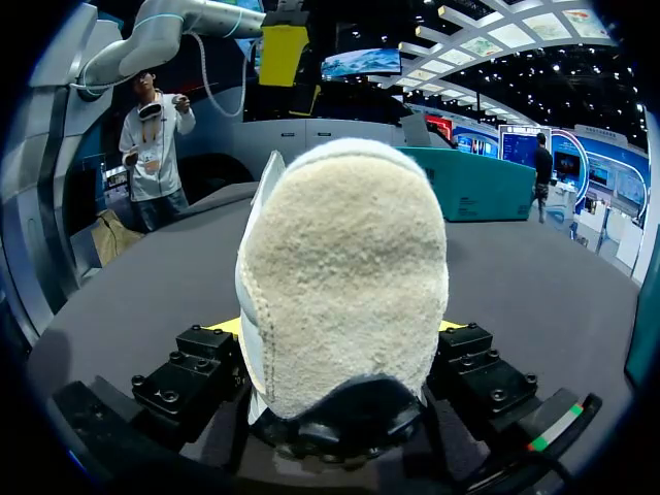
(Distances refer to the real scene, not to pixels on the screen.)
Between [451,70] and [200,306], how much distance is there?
6.251 metres

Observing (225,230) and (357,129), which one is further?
(357,129)

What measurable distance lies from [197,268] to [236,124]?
2.579 meters

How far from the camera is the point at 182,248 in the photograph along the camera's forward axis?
27.5cm

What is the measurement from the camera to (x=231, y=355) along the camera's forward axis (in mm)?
72

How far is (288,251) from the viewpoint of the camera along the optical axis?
0.050 meters

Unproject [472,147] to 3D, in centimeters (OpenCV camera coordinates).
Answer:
(369.1, -239.9, 466.1)

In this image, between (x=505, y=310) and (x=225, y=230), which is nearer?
(x=505, y=310)

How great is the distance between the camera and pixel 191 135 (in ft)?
6.924

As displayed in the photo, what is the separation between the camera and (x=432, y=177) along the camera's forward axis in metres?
0.435

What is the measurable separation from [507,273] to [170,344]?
0.352 metres

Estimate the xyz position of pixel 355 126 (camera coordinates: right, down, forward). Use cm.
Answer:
(24.0, -131.4, 234.6)

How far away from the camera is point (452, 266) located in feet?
0.766

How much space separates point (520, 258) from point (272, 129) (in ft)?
8.427

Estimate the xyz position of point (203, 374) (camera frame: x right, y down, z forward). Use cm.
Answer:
(-4.3, 4.5, 5.2)

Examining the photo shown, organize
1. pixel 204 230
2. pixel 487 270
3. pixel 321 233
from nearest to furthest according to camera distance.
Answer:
1. pixel 321 233
2. pixel 487 270
3. pixel 204 230

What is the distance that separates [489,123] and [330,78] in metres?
5.604

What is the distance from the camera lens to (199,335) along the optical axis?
0.070 metres

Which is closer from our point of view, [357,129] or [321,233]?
[321,233]

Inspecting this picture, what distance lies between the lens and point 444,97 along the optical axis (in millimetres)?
4662

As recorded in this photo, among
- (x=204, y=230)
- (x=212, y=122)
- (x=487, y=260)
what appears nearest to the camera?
(x=487, y=260)

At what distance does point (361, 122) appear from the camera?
2.340 meters

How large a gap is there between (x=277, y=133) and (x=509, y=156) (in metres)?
6.126
